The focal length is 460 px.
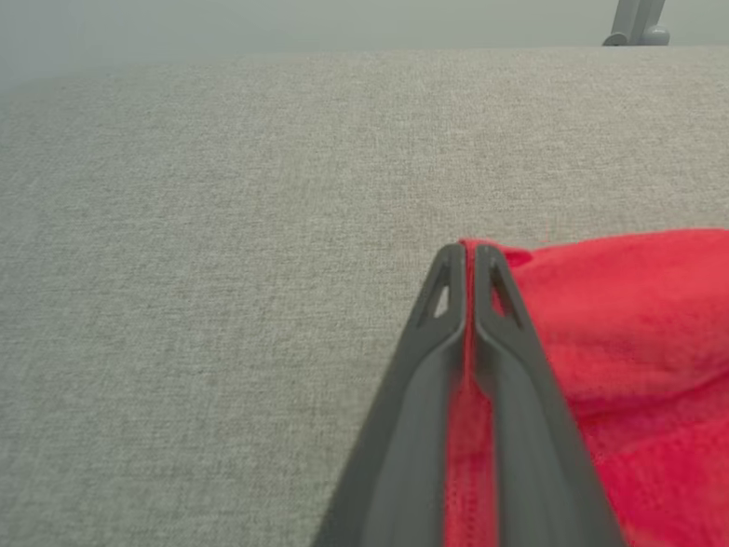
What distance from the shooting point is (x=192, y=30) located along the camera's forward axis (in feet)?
2.020

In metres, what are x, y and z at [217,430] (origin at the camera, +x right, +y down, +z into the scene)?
(-0.046, 0.050, 0.159)

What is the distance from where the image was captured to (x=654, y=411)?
135 millimetres

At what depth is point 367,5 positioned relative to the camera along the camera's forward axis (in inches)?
22.24

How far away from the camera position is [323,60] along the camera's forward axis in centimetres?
31.3

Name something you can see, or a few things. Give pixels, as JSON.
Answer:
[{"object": "red cloth", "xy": [698, 334]}]

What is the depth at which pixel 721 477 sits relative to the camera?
0.121 meters

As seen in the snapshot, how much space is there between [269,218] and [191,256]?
0.035 m

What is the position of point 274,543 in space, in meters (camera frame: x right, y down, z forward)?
(-0.024, 0.075, 0.138)

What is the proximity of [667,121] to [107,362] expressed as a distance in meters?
0.282

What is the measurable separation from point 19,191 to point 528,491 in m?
0.288

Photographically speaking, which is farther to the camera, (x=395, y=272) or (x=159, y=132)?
(x=159, y=132)

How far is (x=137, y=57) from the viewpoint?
25.65 inches

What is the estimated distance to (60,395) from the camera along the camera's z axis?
17.8cm

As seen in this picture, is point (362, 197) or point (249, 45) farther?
point (249, 45)

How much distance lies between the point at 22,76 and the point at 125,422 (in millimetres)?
730

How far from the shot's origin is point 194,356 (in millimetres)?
177
